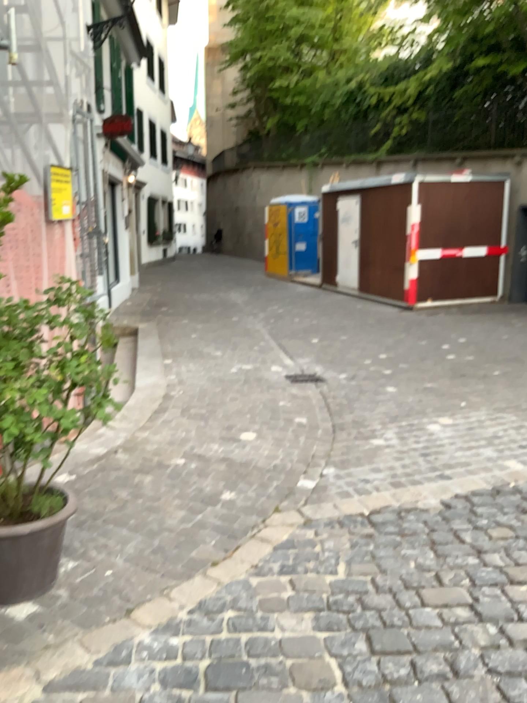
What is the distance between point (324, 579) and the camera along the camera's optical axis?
8.75ft

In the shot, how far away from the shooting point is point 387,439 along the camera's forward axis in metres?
4.45

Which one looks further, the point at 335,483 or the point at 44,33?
the point at 44,33

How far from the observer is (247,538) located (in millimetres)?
3021

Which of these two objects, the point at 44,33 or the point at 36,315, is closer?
the point at 36,315

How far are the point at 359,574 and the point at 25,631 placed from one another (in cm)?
142

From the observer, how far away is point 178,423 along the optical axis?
4680mm

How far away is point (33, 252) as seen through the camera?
4336 millimetres

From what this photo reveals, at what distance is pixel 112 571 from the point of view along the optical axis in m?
2.66

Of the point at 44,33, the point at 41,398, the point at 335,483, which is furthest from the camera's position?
the point at 44,33

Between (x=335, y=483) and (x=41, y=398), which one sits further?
(x=335, y=483)

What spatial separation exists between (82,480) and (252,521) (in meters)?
1.15

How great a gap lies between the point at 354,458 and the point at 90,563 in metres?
1.98

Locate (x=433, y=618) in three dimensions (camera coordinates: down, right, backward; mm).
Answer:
(1080, 680, -2387)

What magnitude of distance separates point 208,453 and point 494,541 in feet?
6.28

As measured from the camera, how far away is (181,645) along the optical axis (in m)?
2.19

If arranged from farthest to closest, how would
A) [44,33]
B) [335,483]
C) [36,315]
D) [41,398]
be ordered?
[44,33] > [335,483] > [36,315] > [41,398]

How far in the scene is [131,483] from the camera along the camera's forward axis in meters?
3.59

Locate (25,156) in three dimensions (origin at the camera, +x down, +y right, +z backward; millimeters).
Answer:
(-1340, -1667, -4121)

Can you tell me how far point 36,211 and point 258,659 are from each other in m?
3.51

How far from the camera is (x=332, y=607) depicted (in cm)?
246

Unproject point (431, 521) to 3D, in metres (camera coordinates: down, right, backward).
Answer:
(0.93, 0.90, -3.20)

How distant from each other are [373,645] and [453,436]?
2.51 m
